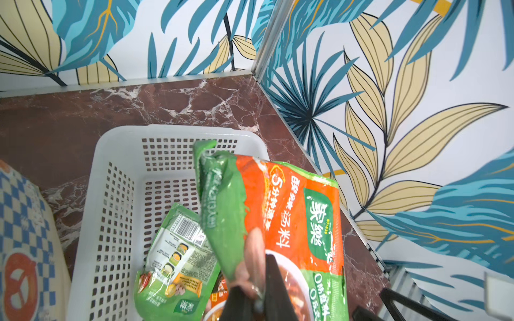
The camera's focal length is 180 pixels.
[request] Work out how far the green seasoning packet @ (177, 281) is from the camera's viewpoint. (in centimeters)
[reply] 28.1 centimetres
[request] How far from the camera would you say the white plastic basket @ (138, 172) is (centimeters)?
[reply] 31.8 centimetres
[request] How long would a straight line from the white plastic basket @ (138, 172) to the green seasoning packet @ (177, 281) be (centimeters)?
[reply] 18.2 centimetres
